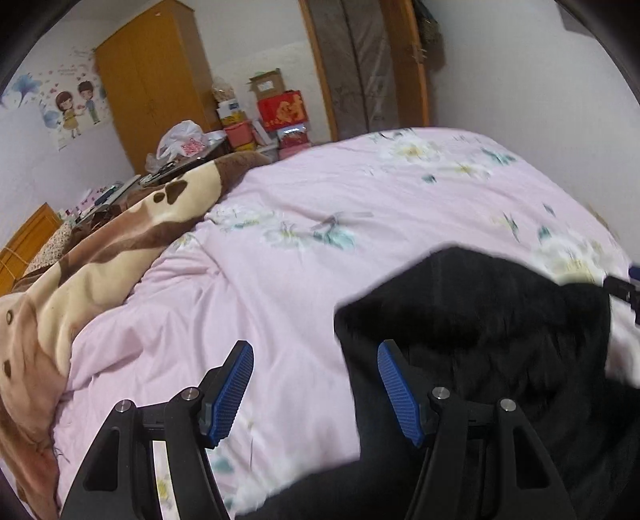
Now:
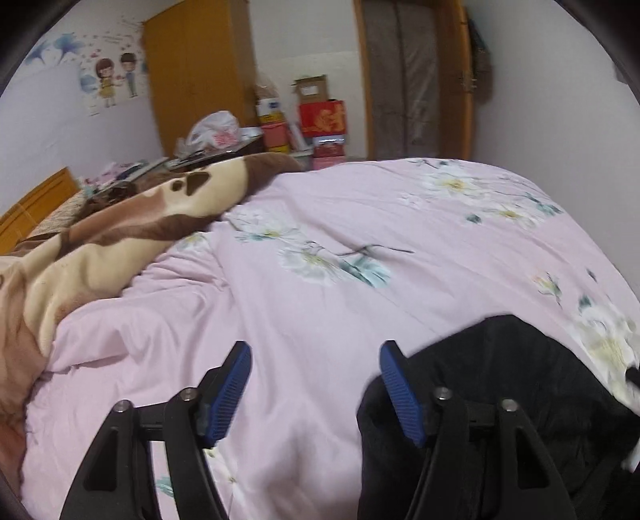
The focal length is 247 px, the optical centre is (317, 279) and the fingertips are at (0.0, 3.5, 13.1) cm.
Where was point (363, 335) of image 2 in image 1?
[338, 284]
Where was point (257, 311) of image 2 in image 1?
[250, 284]
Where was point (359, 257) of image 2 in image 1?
[328, 227]
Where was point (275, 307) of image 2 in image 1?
[263, 278]
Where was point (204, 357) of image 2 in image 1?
[212, 332]
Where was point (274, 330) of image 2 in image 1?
[266, 296]
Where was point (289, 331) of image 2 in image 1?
[278, 293]
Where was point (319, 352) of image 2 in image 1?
[304, 304]
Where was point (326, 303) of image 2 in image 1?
[304, 266]
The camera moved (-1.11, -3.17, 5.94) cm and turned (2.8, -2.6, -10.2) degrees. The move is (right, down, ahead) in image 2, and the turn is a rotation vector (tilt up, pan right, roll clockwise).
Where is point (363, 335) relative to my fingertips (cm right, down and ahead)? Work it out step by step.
In image 1: (338, 284)
Lens distortion: too large to triangulate
Depth by eye ≈ 25.7 cm
Right of the camera ≈ 4.9 cm
Down from the camera ≈ 6.0 cm
Offset = (right, down, depth) - fingertips = (4.9, 6.0, 25.7) - (0.0, 3.5, 13.1) = (4.9, 2.5, 12.6) cm
Between the fingers? no
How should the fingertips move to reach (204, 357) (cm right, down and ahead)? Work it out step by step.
In image 1: (212, 332)
Lens distortion: too large to triangulate
Depth by eye ≈ 26.1 cm
Right of the camera ≈ -13.5 cm
Down from the camera ≈ 9.3 cm
Offset = (right, down, depth) - fingertips = (-13.5, 9.3, 26.1) - (0.0, 3.5, 13.1) = (-13.5, 5.8, 13.0) cm
Between the fingers? no
